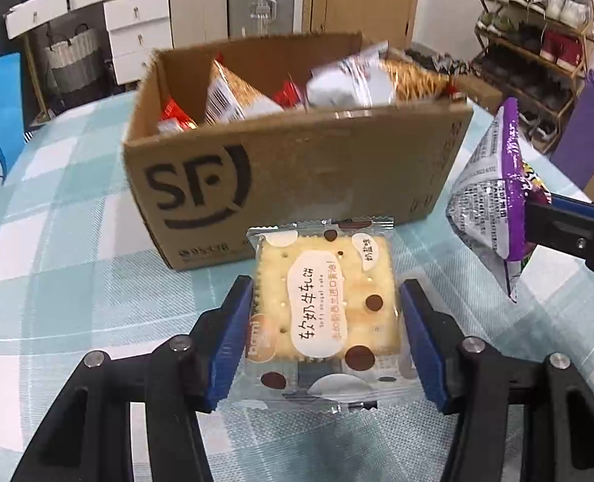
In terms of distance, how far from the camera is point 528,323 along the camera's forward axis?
0.819 feet

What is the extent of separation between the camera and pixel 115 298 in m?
0.27

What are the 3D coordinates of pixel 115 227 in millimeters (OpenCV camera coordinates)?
(-218, -11, 325)

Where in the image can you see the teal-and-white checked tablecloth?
[61,251]

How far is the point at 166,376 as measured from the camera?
6.5cm

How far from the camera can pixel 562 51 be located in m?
1.29

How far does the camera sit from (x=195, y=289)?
0.923ft

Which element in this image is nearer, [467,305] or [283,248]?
[283,248]

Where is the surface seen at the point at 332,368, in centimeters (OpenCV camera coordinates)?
(1.2, 4.5, 10.1)

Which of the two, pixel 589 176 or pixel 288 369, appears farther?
pixel 589 176

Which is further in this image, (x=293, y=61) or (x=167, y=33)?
(x=167, y=33)

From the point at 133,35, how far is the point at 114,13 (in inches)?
10.09

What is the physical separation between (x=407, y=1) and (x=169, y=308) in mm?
3854

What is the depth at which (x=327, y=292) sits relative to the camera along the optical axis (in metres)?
0.12

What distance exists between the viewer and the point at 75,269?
285 millimetres

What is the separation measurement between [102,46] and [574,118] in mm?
3726

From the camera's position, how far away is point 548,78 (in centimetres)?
163.7

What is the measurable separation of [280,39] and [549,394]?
419 mm
